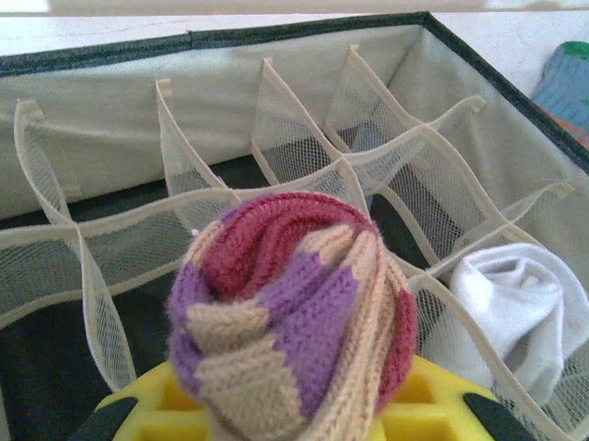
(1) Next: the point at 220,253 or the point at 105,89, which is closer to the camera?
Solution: the point at 220,253
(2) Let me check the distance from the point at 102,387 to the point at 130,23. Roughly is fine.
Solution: about 0.33 m
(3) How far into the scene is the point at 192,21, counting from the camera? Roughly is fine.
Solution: about 0.37 m
